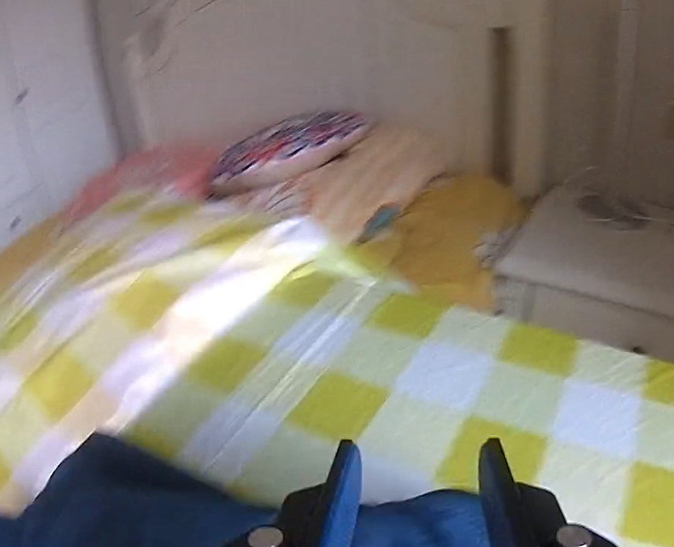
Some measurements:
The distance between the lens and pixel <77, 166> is 73.7 inches.
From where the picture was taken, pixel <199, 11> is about 51.9 inches away.
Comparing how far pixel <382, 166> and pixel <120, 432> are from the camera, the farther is pixel <382, 166>.
